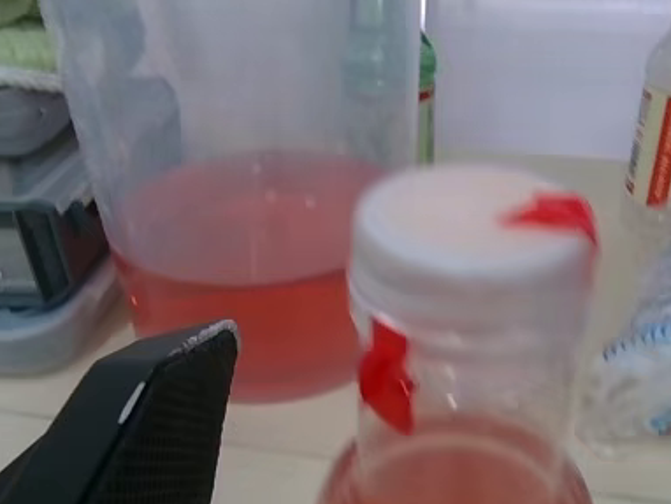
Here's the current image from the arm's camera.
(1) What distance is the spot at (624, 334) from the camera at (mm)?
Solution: 316 millimetres.
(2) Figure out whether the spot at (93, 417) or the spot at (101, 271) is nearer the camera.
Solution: The spot at (93, 417) is nearer the lens.
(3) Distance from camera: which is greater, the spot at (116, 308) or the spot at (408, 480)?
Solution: The spot at (116, 308) is farther.
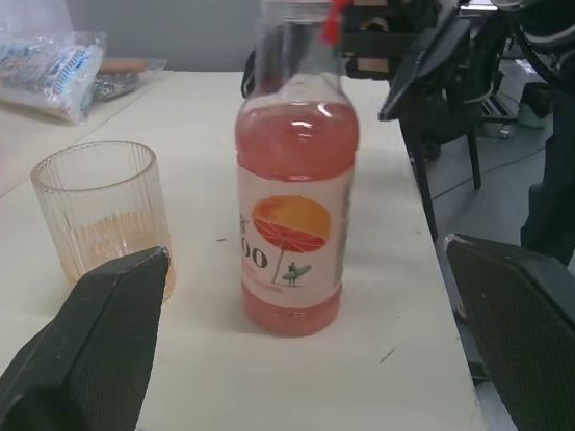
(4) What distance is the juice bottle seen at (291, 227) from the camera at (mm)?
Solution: 206 millimetres.
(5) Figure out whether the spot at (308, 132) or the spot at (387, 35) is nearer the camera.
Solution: The spot at (308, 132) is nearer the lens.
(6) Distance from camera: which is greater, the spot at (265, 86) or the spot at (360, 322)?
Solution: The spot at (360, 322) is farther.
